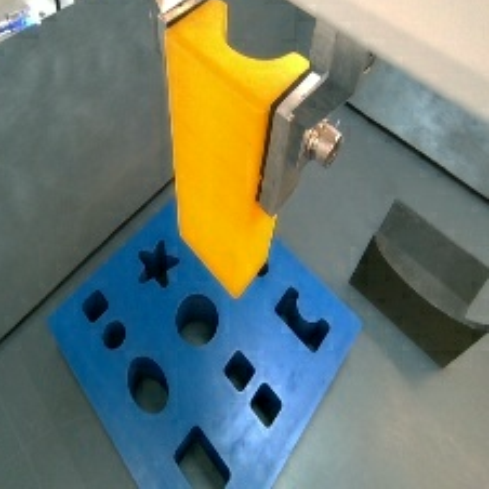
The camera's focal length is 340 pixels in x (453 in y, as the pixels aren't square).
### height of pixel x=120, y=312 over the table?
5.0 centimetres

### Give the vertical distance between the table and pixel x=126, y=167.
4.1 centimetres

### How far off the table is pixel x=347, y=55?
32.0 centimetres

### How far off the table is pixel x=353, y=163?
0.0 centimetres

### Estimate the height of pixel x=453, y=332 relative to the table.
4.7 centimetres

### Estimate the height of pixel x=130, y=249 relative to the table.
5.0 centimetres

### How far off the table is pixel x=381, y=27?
33.6 centimetres

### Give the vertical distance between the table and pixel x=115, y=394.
5.0 centimetres

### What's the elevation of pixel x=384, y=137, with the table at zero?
0.0 centimetres

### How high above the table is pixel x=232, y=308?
5.0 centimetres

